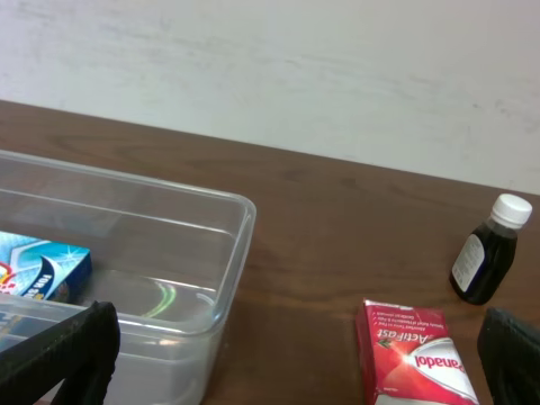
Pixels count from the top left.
Question: Left or right: which direction should I push the white cap @ (512, 207) to widen its gap from the photo's centre line?
Answer: Right.

Question: The white cap @ (512, 207) sits toward which compass direction, west or east, if this photo was taken with the camera level and looking south?
Answer: West.

Question: Were the photo reflected across its vertical midline, where would the red ActiFast box @ (412, 369) end up, left or right?
Answer: Left.

